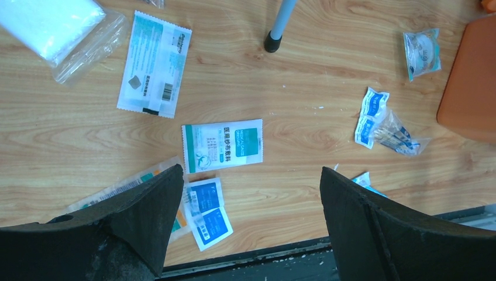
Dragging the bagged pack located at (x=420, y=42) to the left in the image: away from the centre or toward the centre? Toward the centre
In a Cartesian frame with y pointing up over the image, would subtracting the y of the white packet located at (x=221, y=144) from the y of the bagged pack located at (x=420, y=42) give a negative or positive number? Positive
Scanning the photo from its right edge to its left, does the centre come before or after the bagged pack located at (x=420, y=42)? After
